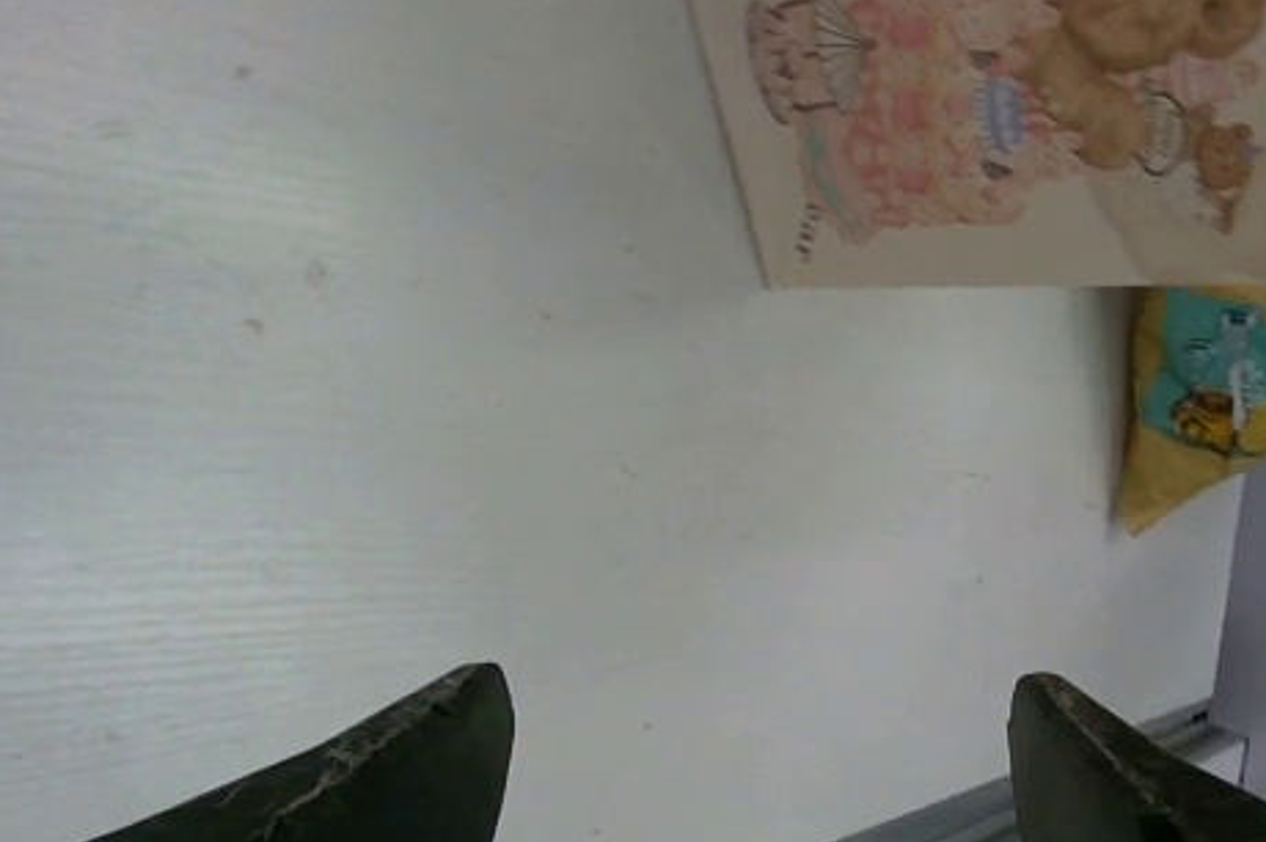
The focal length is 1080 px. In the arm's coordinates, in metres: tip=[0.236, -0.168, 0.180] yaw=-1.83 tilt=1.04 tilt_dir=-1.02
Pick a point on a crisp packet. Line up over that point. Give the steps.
Crisp packet: at (1245, 370)
Where the gripper would land: (243, 547)
Gap right in the image ≈ 0.427 m
Gap up in the image ≈ 0.033 m
Image right, in the arm's axes = (cos(yaw), sin(yaw)) = (cos(-1.83), sin(-1.83)) = (-0.256, -0.967)
Image up, in the arm's axes = (-sin(yaw), cos(yaw)) = (0.967, -0.256)
Move = gap right × image right + gap up × image up = 0.427 × (-0.256, -0.967) + 0.033 × (0.967, -0.256) = (-0.077, -0.421) m
New position = tip + move = (0.236, -0.168) + (-0.077, -0.421) = (0.159, -0.589) m
Length of the move = √((-0.077)² + (-0.421)²) = 0.428 m
Already lined up (within 0.02 m)? 0.428 ≥ 0.02, so no
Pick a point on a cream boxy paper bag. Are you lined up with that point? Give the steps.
Cream boxy paper bag: at (975, 92)
Where the gripper would land: (243, 547)
Gap right in the image ≈ 0.159 m
Gap up in the image ≈ 0.113 m
Image right, in the arm's axes = (cos(yaw), sin(yaw)) = (cos(-1.83), sin(-1.83)) = (-0.256, -0.967)
Image up, in the arm's axes = (-sin(yaw), cos(yaw)) = (0.967, -0.256)
Move = gap right × image right + gap up × image up = 0.159 × (-0.256, -0.967) + 0.113 × (0.967, -0.256) = (0.069, -0.183) m
New position = tip + move = (0.236, -0.168) + (0.069, -0.183) = (0.305, -0.351) m
Length of the move = √(0.069² + (-0.183)²) = 0.196 m
Lined up (within 0.02 m)? 0.196 ≥ 0.02, so no
